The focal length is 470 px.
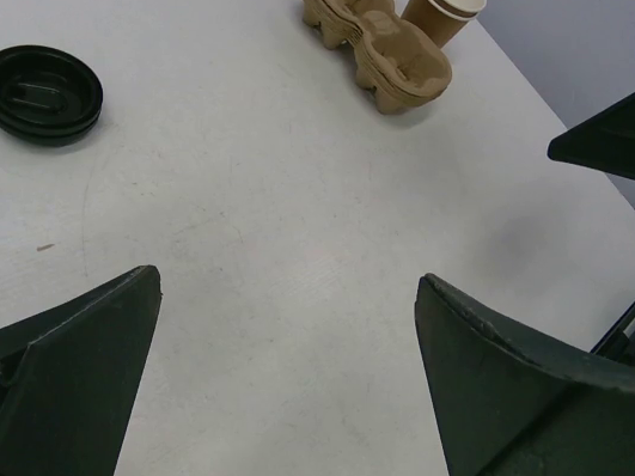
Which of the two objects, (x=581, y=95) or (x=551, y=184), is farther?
(x=581, y=95)

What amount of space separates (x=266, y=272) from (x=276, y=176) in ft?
0.34

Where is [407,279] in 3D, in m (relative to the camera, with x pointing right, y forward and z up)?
(0.090, 0.479, -0.041)

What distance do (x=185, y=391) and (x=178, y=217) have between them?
147 millimetres

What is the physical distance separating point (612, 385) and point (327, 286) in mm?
377

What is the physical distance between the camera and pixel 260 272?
1.371 ft

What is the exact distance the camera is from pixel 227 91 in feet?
1.61

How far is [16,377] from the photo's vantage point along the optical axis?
0.07 metres

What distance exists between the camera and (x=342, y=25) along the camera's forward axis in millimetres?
533

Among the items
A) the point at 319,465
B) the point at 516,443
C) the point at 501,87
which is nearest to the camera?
the point at 516,443

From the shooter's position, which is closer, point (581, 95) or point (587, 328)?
point (587, 328)

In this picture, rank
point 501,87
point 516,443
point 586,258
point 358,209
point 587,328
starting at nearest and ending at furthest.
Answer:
point 516,443
point 358,209
point 587,328
point 586,258
point 501,87

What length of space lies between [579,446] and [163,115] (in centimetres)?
44.9

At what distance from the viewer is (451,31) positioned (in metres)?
0.58

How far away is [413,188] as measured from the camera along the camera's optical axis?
21.08 inches

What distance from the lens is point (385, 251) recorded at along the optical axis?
48.3cm

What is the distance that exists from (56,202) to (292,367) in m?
0.23

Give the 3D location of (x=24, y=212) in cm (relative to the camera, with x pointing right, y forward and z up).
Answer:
(-23.0, 35.8, 2.0)

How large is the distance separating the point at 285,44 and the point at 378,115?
140 mm

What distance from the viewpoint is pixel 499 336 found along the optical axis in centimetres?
9.3

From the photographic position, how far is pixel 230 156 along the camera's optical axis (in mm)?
456

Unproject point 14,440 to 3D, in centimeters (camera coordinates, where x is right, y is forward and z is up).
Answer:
(-5.0, 7.6, -3.3)
